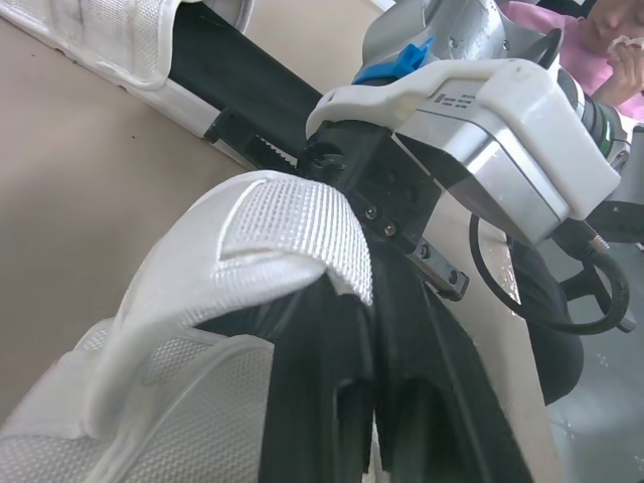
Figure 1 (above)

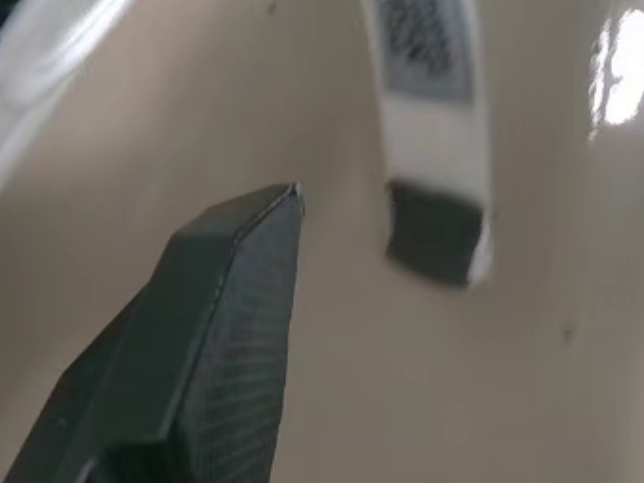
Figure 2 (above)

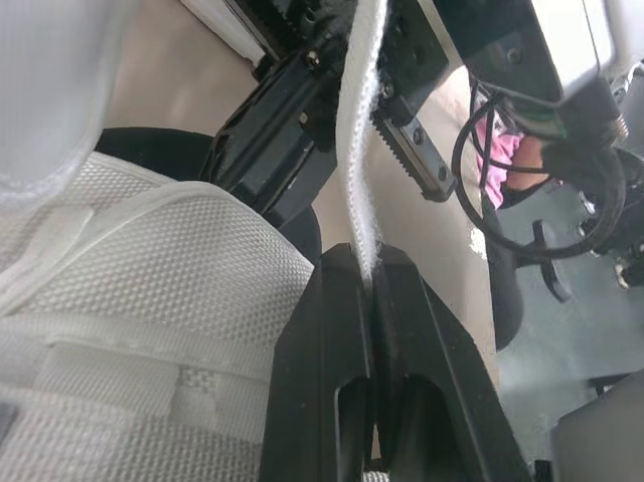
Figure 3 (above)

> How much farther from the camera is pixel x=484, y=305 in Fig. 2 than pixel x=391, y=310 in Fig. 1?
7.9 centimetres.
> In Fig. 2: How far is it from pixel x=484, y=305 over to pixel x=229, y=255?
8.0 centimetres.
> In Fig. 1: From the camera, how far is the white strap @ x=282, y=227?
6.9 centimetres.
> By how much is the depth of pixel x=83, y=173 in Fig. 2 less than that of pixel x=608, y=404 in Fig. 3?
12.4 centimetres.
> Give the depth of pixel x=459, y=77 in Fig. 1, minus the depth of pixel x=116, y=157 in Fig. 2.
-2.3 centimetres.
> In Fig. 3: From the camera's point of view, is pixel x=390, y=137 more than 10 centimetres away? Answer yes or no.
Yes.
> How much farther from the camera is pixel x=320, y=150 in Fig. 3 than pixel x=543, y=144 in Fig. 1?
3.0 centimetres.
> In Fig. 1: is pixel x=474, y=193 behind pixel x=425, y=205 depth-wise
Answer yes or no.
No.
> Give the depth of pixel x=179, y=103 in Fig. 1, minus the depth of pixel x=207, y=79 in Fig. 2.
6.7 centimetres.
